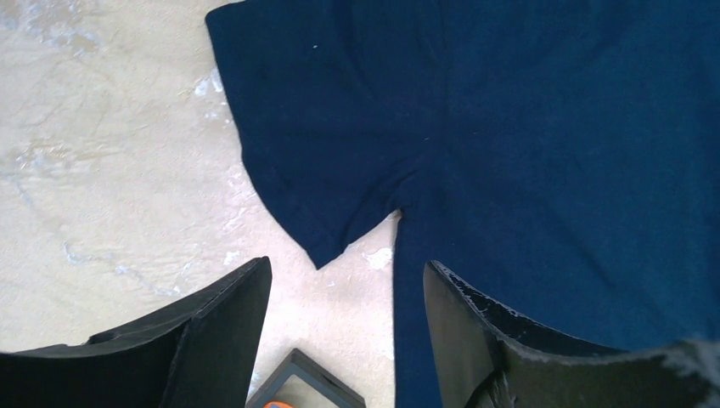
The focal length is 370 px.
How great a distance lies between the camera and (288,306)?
0.266 meters

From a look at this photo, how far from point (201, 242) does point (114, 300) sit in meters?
0.076

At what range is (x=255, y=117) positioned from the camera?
0.812ft

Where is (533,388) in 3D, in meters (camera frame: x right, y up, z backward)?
(0.026, -0.028, -0.055)

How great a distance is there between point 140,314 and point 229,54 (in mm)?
192

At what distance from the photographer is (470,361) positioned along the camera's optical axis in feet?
0.277

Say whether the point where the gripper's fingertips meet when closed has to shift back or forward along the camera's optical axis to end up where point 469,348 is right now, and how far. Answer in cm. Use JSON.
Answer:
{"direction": "back", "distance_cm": 6.3}

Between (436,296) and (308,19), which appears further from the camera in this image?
(308,19)

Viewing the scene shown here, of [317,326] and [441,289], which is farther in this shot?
[317,326]

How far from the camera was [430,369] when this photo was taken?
276mm

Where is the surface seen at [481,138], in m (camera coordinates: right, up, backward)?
(0.082, 0.047, -0.256)

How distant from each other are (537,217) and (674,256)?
11.3cm

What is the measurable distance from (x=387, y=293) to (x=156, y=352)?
21.4 cm

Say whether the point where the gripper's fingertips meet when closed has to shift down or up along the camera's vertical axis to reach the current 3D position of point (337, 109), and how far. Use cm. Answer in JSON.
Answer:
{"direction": "up", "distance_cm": 9.0}

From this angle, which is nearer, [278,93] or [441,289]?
[441,289]

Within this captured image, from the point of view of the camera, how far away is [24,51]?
0.236 meters

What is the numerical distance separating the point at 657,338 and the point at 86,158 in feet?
1.442

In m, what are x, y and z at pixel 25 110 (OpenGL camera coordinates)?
(-0.225, 0.063, -0.240)

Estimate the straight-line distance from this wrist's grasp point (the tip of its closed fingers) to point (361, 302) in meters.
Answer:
0.129

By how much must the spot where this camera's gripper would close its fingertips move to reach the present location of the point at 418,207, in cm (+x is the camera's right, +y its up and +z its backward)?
(4.5, 2.3, -11.3)

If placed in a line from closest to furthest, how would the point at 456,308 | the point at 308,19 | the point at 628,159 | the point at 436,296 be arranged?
1. the point at 456,308
2. the point at 436,296
3. the point at 308,19
4. the point at 628,159

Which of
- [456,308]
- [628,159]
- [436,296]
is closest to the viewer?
[456,308]

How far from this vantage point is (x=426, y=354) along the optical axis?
0.275 meters

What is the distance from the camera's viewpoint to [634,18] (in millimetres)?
252

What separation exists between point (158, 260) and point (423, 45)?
0.237 meters

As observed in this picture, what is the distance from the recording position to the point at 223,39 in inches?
9.42

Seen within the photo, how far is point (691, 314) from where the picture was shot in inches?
11.05
